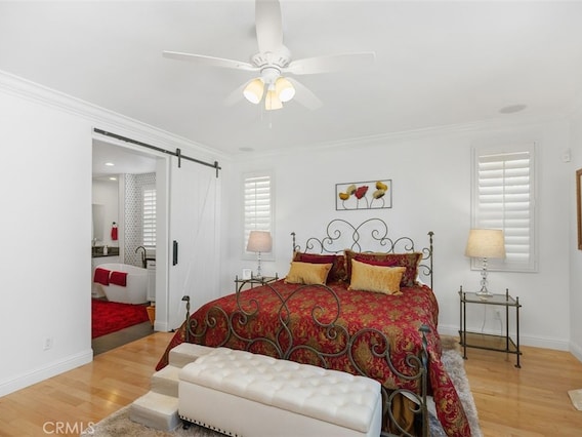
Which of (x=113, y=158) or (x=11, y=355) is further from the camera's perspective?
(x=113, y=158)

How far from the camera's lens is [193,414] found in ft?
6.82

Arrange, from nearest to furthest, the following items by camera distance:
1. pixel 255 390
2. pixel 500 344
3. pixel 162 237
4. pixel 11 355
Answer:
1. pixel 255 390
2. pixel 11 355
3. pixel 500 344
4. pixel 162 237

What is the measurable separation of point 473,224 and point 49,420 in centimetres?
464

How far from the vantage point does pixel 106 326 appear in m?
4.50

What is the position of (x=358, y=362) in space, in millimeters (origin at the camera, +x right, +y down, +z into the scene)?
(460, 989, 2140)

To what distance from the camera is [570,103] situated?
332 centimetres

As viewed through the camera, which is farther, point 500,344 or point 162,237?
point 162,237

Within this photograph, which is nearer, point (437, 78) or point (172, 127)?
point (437, 78)

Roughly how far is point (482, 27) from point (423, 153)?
90.0 inches

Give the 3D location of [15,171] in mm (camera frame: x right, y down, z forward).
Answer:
(-2466, -418, 2760)

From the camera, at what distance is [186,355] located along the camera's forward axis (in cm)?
254

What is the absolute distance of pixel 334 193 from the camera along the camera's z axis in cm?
474

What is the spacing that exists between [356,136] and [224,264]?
3.06 metres

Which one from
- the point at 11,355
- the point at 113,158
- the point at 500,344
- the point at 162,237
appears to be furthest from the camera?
the point at 113,158

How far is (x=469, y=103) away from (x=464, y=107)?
112 millimetres

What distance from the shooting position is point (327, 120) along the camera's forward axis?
3817mm

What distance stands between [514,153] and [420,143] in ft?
3.55

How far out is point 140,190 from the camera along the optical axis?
714cm

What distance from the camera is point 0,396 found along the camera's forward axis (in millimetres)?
2583

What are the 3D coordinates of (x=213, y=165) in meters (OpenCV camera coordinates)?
(-1.30, -0.89, 5.22)

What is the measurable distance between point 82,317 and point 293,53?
335 cm

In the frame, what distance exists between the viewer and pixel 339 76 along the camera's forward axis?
271 cm
